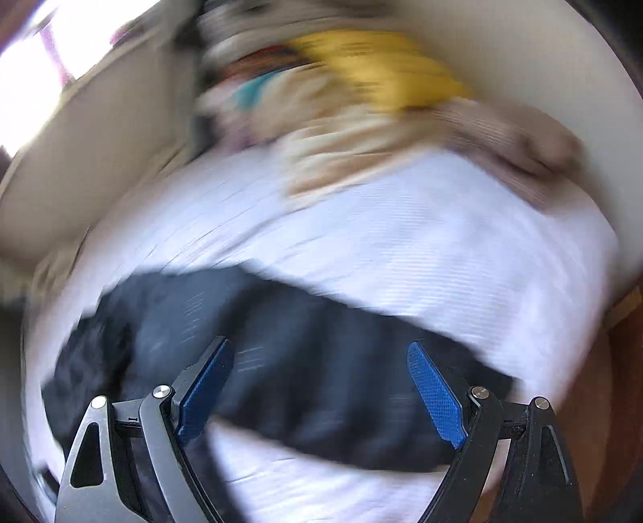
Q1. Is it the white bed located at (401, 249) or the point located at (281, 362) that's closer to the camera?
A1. the point located at (281, 362)

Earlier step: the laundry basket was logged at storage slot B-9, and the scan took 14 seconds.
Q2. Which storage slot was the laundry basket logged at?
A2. Slot B-9

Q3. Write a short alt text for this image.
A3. A blurry view over a gripper of a bed with a dark garment spread out and a pile of cloth behind it.

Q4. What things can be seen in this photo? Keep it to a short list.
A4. Bed, dark garment, piled fabrics, window, gripper fingers

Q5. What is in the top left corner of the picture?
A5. It is a bright window letting in light.

